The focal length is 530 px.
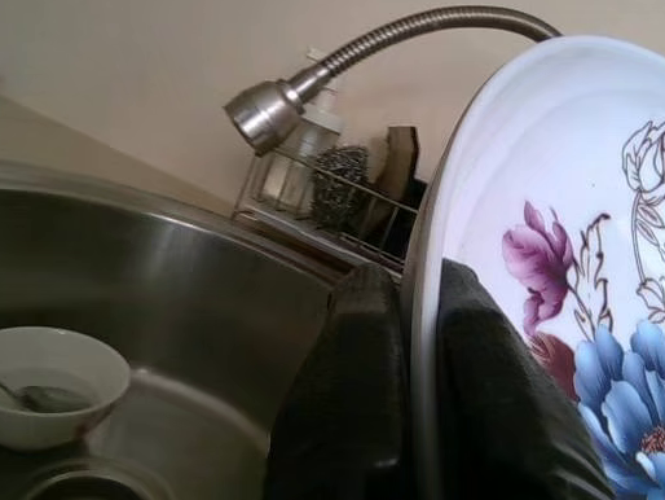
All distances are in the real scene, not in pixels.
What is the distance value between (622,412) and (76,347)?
0.437 m

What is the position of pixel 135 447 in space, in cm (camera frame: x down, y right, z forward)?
(16.3, -16.3, 44.2)

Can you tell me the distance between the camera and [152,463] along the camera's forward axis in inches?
17.17

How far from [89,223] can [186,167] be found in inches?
7.27

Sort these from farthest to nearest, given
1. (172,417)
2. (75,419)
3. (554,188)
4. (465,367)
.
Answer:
(172,417) > (75,419) > (554,188) > (465,367)

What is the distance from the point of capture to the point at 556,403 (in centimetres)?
5.9

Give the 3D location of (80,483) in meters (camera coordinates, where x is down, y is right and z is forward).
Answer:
(0.175, -0.188, 0.402)

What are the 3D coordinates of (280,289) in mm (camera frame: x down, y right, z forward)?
(36, -48, 488)

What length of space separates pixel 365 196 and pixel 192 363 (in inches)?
8.93

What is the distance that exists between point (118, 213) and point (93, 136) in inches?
10.15

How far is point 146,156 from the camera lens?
2.107ft

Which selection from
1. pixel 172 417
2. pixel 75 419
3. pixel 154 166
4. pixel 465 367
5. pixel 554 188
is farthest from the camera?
pixel 154 166

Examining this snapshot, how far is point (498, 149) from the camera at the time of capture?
12.6 cm

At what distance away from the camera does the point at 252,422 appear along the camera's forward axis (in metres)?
0.487

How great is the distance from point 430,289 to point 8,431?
1.327 ft

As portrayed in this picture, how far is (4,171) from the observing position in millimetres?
427

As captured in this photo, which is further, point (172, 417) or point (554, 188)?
point (172, 417)

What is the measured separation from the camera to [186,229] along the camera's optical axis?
1.621 ft

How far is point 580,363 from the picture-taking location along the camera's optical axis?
0.126 meters

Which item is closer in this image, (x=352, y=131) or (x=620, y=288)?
(x=620, y=288)

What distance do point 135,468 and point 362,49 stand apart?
14.30 inches

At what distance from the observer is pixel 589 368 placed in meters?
0.128
